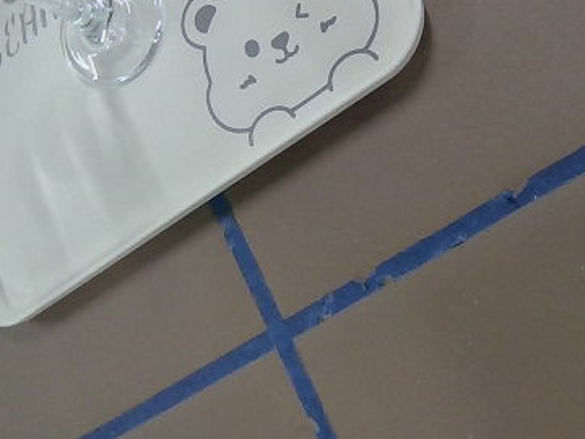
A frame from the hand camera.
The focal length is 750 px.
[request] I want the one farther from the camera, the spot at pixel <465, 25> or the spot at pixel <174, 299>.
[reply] spot at pixel <174, 299>
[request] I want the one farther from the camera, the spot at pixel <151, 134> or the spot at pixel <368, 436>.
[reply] spot at pixel <151, 134>
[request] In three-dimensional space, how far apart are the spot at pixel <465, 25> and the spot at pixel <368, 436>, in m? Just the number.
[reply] 0.190
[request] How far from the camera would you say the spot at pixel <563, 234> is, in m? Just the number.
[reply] 0.306
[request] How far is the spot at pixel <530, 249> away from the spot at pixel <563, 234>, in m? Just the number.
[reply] 0.015
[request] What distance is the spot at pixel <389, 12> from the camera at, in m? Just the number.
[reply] 0.342
